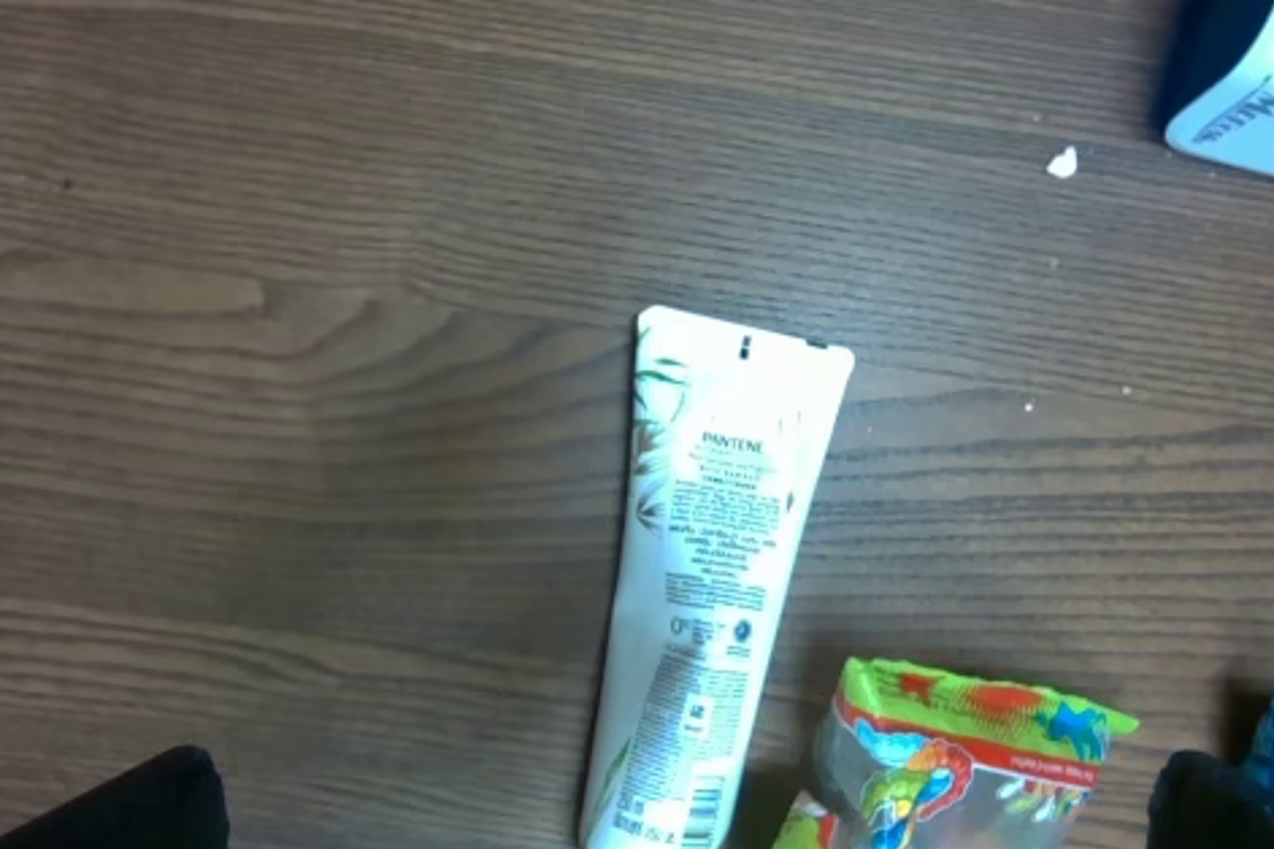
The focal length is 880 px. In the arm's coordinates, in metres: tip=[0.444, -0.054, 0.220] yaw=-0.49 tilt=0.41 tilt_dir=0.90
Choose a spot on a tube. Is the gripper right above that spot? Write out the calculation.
Tube: at (739, 387)
Going straight down, the gripper lands at: (623, 552)
Gap right in the image ≈ 0.040 m
Gap up in the image ≈ 0.057 m
Image right, in the arm's axes = (cos(yaw), sin(yaw)) = (cos(-0.49), sin(-0.49)) = (0.882, -0.471)
Image up, in the arm's axes = (-sin(yaw), cos(yaw)) = (0.471, 0.882)
Move = gap right * image right + gap up * image up = 0.040 * (0.882, -0.471) + 0.057 * (0.471, 0.882) = (0.062, 0.031) m
Goal = tip + move = (0.444, -0.054) + (0.062, 0.031) = (0.506, -0.023) m
Distance to move = sqrt(0.062^2 + 0.031^2) = 0.069 m
Lined up (within 0.02 m)? 0.069 >= 0.02, so no
